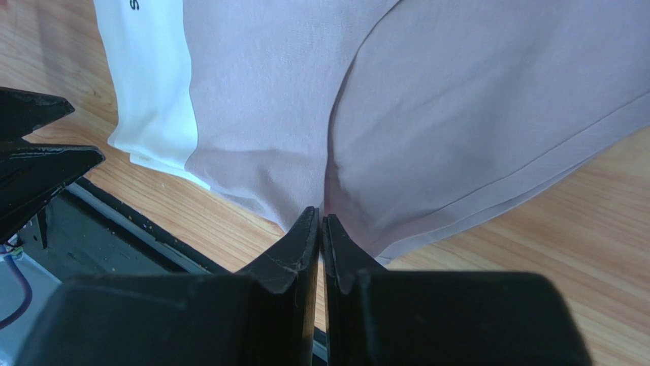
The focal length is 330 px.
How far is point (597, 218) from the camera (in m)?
0.12
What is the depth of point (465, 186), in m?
0.14
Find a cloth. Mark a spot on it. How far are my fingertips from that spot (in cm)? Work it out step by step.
Where the fingertips would meet: pixel (319, 219), depth ≈ 14.9 cm
Cloth: pixel (400, 113), depth ≈ 13.7 cm
Forward = object depth - fingertip depth = 13.7 - 14.9 = -1.2 cm
Right of the fingertips ≈ 3.4 cm
Down from the fingertips ≈ -4.6 cm
Distance = √(forward² + right² + down²) = √((-1.2)² + 3.4² + (-4.6)²) = 5.8 cm
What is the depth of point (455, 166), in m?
0.14
